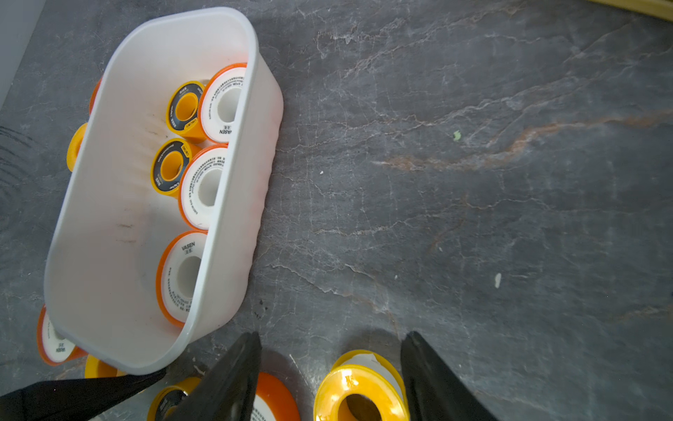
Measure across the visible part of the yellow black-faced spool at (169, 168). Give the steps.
True size: about 5.4 cm
Opposite edges: (158, 192), (184, 139)
Size in the image = sqrt((184 - 158)^2 + (192 - 139)^2) = 59 px
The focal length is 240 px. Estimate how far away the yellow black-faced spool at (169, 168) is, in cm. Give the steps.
Depth = focal length * true size / size in the image = 240 * 5.4 / 59 = 22.0 cm
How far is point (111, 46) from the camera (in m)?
0.338
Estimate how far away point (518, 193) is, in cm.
15.4
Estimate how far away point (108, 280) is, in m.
0.210
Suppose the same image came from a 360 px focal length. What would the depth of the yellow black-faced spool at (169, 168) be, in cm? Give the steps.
Depth = focal length * true size / size in the image = 360 * 5.4 / 59 = 32.9 cm
